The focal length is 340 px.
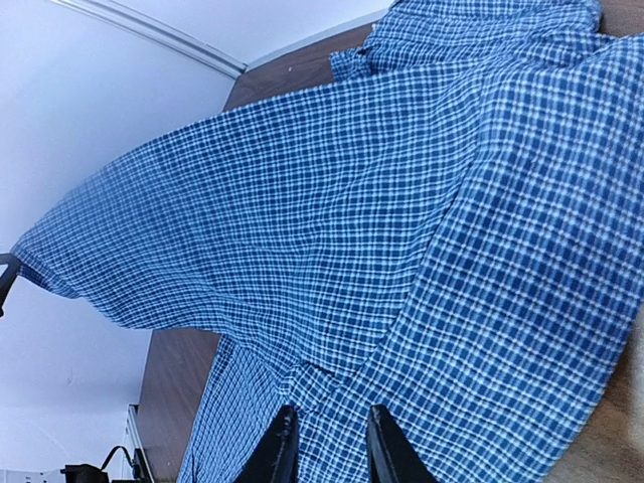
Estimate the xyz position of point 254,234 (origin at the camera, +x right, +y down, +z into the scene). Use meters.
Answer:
(-0.048, -0.003, 0.220)

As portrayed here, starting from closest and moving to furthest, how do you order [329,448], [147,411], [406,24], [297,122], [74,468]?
1. [329,448]
2. [297,122]
3. [406,24]
4. [74,468]
5. [147,411]

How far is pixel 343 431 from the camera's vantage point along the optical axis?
0.527 ft

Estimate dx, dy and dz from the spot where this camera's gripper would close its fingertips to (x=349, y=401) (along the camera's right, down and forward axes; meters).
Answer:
(0.010, 0.031, 0.074)

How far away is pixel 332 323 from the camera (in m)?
0.19

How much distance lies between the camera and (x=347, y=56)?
0.793 ft

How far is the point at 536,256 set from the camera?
11.8 centimetres

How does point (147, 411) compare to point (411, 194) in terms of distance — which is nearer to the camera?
point (411, 194)

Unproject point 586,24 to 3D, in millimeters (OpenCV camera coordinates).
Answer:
(127, -106, 110)

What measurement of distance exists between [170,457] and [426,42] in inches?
22.22

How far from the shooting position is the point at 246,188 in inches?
8.15

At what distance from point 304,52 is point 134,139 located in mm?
342

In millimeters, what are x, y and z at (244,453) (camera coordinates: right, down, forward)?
(-69, 177, 238)

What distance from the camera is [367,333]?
17.3cm

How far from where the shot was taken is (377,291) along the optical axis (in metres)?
0.18

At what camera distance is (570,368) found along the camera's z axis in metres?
0.10

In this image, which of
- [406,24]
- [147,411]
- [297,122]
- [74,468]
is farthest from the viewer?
[147,411]

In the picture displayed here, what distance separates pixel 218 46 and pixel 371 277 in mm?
539

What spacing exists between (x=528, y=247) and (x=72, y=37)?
0.67m

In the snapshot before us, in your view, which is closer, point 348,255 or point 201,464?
point 348,255

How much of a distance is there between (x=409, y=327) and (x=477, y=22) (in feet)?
0.64

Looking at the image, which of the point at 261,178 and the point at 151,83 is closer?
the point at 261,178

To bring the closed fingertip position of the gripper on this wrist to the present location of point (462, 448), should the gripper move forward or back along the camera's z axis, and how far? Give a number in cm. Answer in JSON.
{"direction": "forward", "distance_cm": 3.4}

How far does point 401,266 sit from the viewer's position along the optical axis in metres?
0.17

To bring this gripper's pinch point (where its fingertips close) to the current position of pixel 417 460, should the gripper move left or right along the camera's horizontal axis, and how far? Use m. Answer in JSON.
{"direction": "right", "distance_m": 0.018}

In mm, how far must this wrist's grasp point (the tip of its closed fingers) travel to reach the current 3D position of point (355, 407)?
79

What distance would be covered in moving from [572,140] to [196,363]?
40.9 cm
